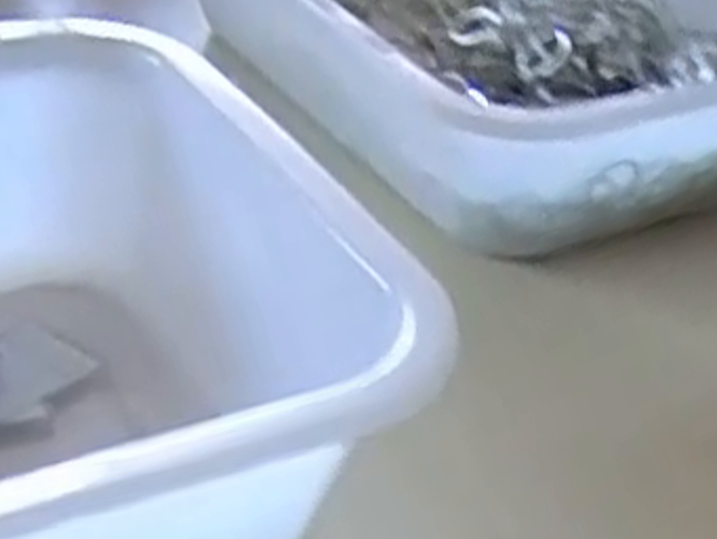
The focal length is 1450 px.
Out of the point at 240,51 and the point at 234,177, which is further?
the point at 240,51

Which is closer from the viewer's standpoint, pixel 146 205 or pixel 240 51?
pixel 146 205

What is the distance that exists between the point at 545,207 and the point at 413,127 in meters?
0.062

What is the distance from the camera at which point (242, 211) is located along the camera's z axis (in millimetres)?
512

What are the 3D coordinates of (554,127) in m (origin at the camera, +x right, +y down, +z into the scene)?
(0.069, -0.050, 0.509)

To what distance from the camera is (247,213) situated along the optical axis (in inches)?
20.18

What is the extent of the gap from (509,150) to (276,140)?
0.270 ft

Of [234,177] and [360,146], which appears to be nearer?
[234,177]

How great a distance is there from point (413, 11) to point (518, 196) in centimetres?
23.3

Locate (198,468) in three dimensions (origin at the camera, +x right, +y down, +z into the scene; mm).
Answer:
(-36, 45, 333)

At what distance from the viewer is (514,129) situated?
0.505 metres

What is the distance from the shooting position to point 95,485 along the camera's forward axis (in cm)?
31.9

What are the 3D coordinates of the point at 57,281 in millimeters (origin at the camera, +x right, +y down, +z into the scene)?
(-106, 4, 528)

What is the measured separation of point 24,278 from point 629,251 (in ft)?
0.757

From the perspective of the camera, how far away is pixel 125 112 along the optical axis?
0.514 metres

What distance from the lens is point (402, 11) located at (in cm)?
75.0

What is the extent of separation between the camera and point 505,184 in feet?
1.741

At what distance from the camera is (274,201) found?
50.7 centimetres

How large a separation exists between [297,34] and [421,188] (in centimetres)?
10.1

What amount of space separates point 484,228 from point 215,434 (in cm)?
24.5

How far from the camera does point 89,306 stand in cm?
52.1

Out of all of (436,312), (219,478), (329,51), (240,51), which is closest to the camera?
(219,478)

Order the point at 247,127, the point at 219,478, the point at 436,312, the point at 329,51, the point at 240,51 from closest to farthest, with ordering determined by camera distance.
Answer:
the point at 219,478, the point at 436,312, the point at 247,127, the point at 329,51, the point at 240,51
